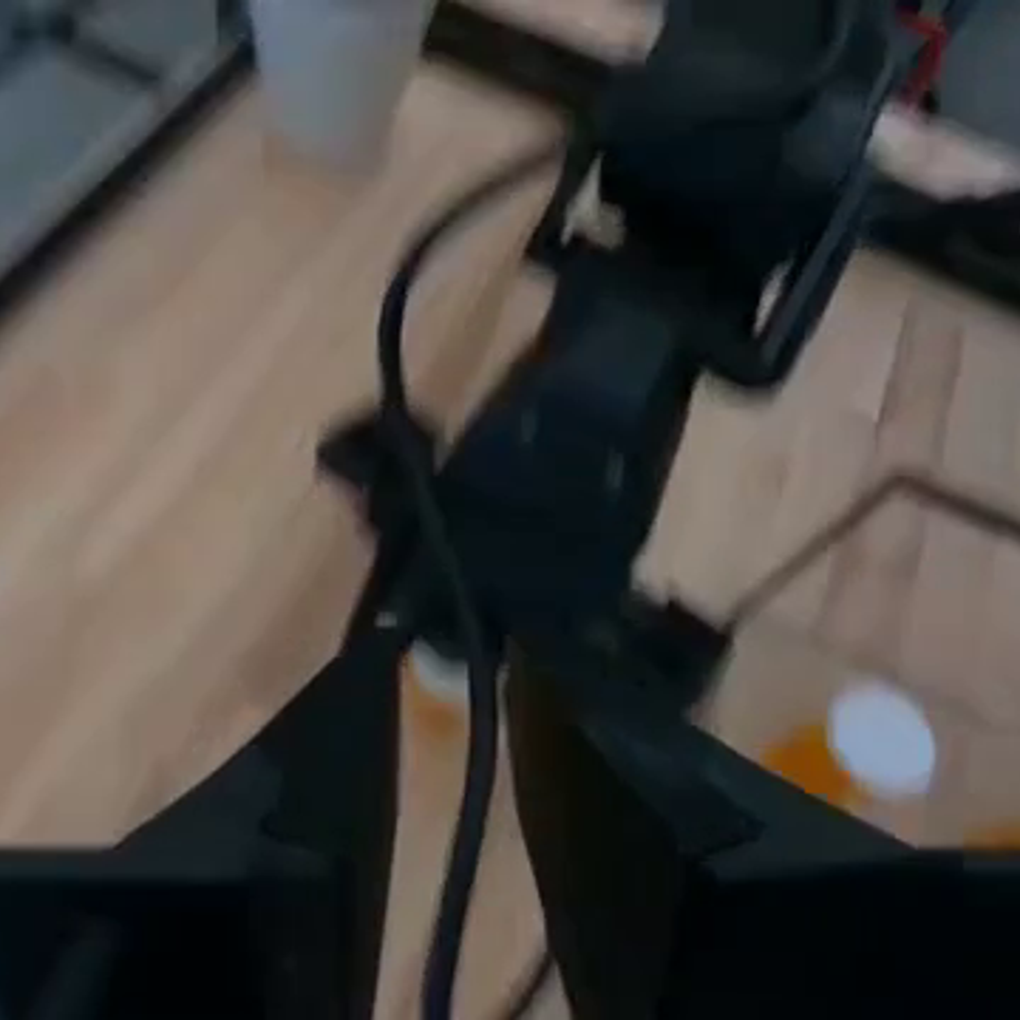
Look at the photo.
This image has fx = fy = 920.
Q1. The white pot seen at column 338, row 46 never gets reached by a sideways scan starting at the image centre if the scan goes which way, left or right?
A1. Right.

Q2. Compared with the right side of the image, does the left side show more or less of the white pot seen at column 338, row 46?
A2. More.

